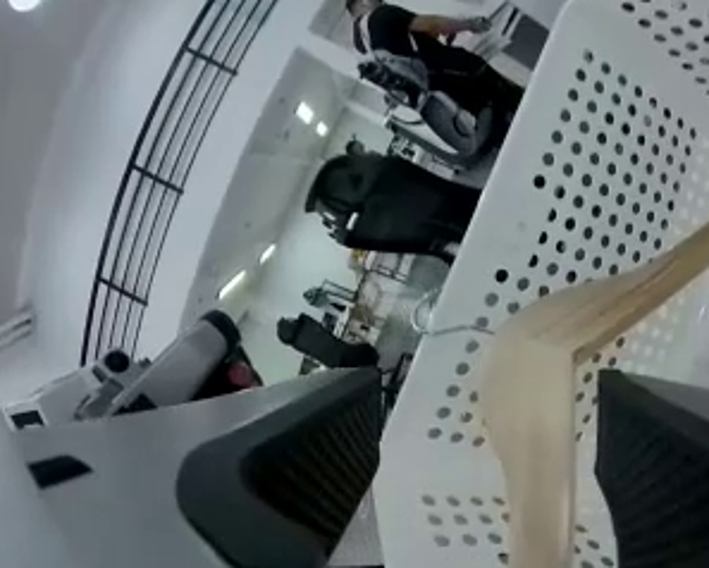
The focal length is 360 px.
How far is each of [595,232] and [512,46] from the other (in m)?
2.515

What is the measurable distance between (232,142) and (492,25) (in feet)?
10.533

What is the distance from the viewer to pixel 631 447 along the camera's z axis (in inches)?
2.48

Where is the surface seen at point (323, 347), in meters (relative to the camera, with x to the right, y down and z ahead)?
(-0.249, 0.497, 3.014)

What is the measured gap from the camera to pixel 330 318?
483.7 cm

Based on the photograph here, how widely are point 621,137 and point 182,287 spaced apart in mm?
5054

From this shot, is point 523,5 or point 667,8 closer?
point 667,8

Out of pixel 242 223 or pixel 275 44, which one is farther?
pixel 242 223

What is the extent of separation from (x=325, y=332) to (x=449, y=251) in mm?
1799

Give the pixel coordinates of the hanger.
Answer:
[543,349]

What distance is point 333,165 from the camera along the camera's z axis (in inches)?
44.41

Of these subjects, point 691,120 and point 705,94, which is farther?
point 691,120

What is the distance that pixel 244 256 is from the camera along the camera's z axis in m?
4.817

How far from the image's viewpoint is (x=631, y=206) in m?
0.194

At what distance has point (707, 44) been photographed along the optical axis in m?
0.111

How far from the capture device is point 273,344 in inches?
205.78

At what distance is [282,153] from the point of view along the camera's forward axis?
171.64 inches

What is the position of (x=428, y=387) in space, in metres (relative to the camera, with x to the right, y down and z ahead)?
(0.044, 0.067, 0.231)
